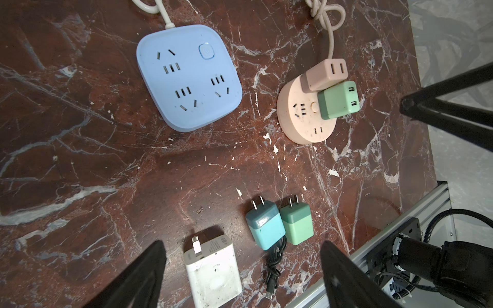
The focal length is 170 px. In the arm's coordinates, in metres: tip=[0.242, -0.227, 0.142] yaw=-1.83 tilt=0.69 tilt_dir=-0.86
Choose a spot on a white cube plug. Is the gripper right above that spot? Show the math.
White cube plug: pixel (213, 275)
Spot straight below the gripper: (197, 206)
Offset right in the image: about 0.013 m
Offset up in the image: about -0.065 m
Image right, in the arm's axes = (cos(yaw), sin(yaw)) = (cos(-1.83), sin(-1.83)) = (-0.256, -0.967)
Image up, in the arm's axes = (-sin(yaw), cos(yaw)) = (0.967, -0.256)
Move = offset right * image right + offset up * image up = 0.013 * (-0.256, -0.967) + (-0.065) * (0.967, -0.256) = (-0.066, 0.004) m
New position = tip + move = (0.242, -0.227) + (-0.066, 0.004) = (0.176, -0.223) m
Distance to move = sqrt((-0.066)^2 + 0.004^2) = 0.066 m
Lined up (within 0.02 m)? 0.066 >= 0.02, so no
